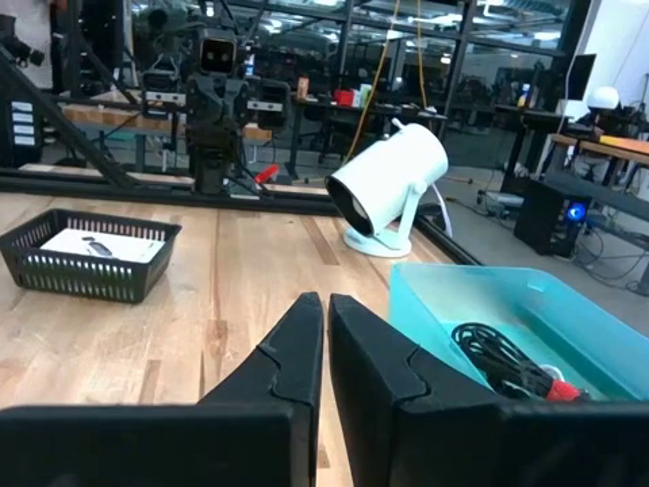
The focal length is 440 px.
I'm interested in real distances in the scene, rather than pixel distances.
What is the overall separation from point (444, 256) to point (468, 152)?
4265 millimetres

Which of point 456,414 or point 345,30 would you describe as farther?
point 345,30

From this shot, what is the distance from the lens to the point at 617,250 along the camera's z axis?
11.222 feet

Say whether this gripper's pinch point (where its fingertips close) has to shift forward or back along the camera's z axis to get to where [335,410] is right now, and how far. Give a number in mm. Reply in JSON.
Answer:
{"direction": "forward", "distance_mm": 232}

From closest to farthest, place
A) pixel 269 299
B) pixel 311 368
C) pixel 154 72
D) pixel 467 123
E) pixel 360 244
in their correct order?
1. pixel 311 368
2. pixel 269 299
3. pixel 154 72
4. pixel 360 244
5. pixel 467 123

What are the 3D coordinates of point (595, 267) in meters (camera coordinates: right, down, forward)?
(1.945, 0.170, 3.303)

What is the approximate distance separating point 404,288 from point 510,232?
11.993ft

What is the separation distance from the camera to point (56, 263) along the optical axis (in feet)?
1.308

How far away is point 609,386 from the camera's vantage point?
1.343 feet

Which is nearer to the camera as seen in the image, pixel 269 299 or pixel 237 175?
pixel 269 299

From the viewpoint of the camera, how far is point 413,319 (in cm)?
41.1

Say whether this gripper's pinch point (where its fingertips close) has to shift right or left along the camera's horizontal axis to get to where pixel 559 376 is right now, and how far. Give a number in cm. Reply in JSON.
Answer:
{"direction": "right", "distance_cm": 19.4}

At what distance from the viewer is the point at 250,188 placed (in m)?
0.775

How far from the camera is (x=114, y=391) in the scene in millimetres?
318

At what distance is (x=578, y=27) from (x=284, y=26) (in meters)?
2.604

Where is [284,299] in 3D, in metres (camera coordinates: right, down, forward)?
(-0.045, 0.062, 0.488)

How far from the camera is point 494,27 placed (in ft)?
13.838

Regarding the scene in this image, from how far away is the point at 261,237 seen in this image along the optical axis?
64.8 cm

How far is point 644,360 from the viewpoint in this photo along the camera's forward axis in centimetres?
38.7

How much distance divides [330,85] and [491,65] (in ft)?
5.125

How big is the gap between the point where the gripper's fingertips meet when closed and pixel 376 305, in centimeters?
41.1

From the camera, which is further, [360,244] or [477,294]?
[360,244]

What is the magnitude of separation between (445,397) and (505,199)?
4343mm

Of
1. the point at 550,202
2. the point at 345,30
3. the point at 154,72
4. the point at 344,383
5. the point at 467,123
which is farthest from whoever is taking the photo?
the point at 467,123

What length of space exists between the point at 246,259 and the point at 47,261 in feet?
0.772

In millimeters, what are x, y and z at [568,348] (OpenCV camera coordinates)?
(242, 104, 456)

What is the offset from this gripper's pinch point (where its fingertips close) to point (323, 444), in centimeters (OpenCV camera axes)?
(-0.3, 12.3, 19.9)
